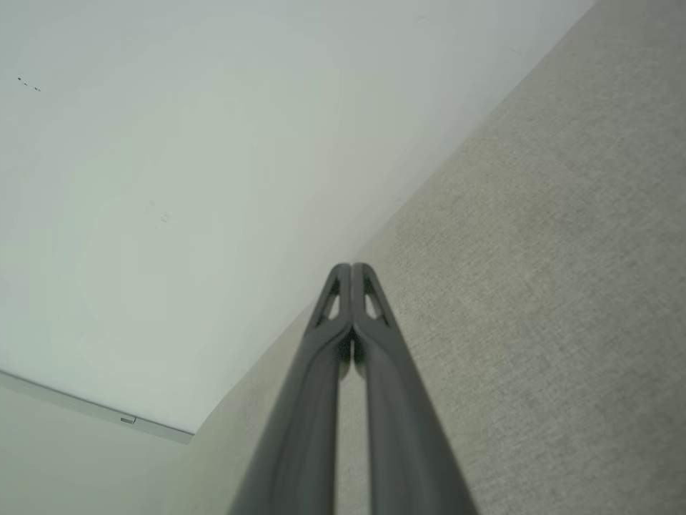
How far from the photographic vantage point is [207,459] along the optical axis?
20.87 inches

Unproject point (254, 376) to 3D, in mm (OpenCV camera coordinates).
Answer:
(-138, 183, 543)

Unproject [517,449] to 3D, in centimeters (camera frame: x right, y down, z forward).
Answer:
(8.2, 9.1, 16.3)

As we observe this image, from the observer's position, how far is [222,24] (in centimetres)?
47.7

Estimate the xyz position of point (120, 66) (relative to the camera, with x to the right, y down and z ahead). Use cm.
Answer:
(-32.6, -27.9, 50.3)

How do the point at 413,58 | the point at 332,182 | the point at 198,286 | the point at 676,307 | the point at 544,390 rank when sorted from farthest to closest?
the point at 198,286
the point at 332,182
the point at 413,58
the point at 544,390
the point at 676,307

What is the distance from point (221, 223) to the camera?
63.9cm

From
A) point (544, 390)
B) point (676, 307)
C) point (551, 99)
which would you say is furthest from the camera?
point (551, 99)

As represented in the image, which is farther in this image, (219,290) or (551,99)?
(219,290)

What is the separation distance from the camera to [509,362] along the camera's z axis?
187mm

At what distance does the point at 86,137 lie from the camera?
0.555 metres

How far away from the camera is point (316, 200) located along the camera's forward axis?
0.618m

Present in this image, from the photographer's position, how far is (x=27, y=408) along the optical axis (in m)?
0.859

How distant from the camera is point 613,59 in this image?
24.2cm

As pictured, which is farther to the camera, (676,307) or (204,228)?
(204,228)

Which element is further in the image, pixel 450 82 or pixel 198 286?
pixel 198 286

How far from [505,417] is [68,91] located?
0.691 m

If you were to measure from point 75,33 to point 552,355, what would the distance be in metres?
0.679

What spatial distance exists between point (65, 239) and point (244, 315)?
364 mm

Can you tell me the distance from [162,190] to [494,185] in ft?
1.785

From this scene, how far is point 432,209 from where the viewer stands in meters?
0.346

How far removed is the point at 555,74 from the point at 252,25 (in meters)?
0.395

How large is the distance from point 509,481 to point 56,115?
2.375 ft
